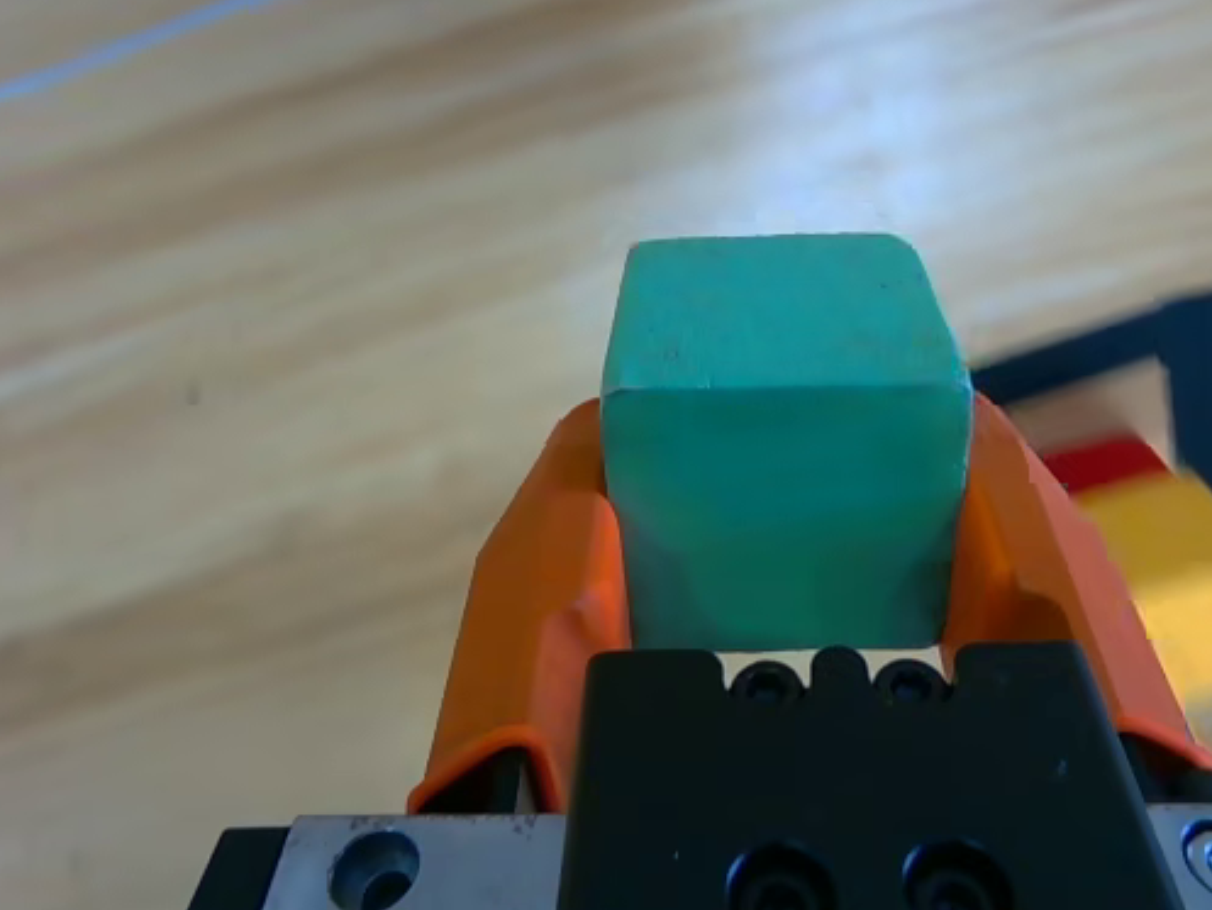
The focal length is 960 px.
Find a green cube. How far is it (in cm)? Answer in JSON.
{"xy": [779, 433], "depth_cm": 10.9}
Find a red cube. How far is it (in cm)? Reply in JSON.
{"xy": [1103, 462], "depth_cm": 28.4}
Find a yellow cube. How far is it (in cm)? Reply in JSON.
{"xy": [1186, 584], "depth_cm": 22.3}
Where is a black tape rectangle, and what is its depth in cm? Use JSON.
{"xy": [1144, 345], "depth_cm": 28.0}
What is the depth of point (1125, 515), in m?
0.25
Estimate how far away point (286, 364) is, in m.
0.26
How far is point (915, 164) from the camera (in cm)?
25.1
